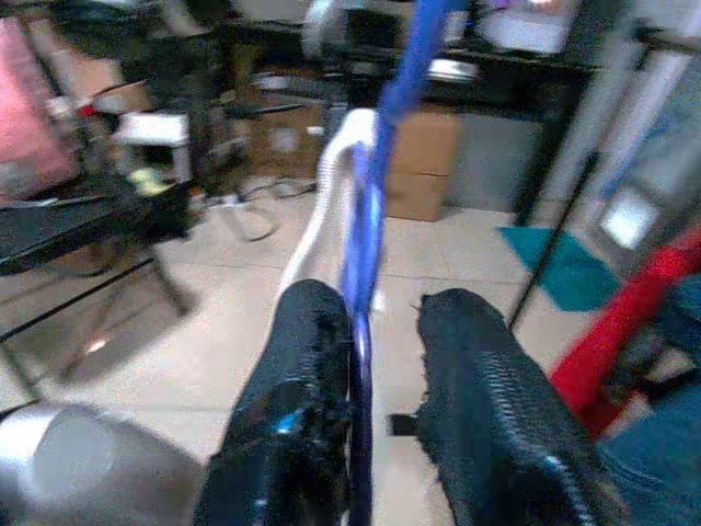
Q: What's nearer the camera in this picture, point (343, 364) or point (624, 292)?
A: Point (343, 364), by the look of it.
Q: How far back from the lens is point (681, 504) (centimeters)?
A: 36.1 centimetres.
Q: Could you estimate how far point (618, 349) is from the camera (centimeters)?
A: The depth is 46.1 centimetres.
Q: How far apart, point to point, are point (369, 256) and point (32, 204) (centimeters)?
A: It comes to 110.6 centimetres.
